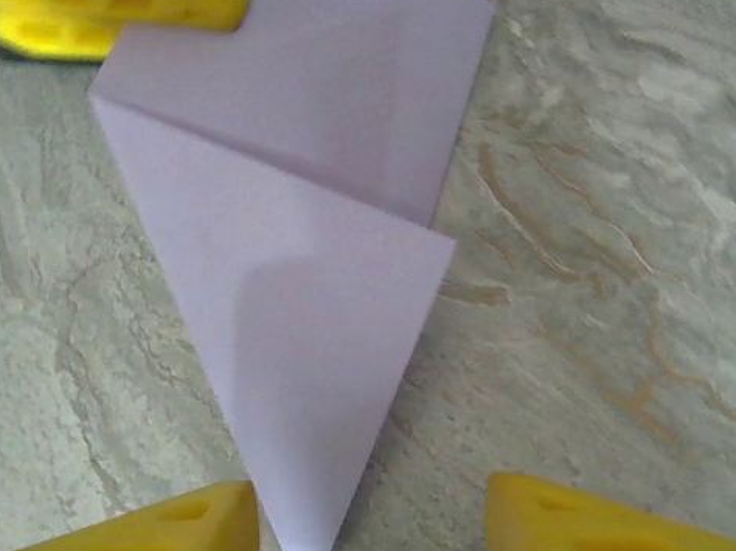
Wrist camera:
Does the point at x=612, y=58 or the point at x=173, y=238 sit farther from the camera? The point at x=612, y=58
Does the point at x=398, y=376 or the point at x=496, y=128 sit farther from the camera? The point at x=496, y=128
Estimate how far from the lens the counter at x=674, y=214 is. 17.0 centimetres
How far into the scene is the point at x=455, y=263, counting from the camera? 17.8 centimetres
